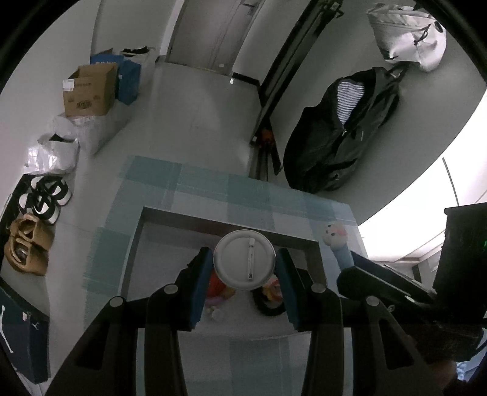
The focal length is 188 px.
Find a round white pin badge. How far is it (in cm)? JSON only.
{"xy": [243, 264], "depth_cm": 11.8}
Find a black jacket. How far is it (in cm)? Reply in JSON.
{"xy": [341, 131], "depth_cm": 41.3}
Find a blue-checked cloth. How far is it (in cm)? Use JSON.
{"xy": [197, 183], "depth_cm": 25.7}
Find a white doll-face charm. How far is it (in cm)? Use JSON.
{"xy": [333, 233], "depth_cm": 11.2}
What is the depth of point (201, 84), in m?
1.481
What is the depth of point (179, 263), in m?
0.179
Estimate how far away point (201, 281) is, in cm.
8.8
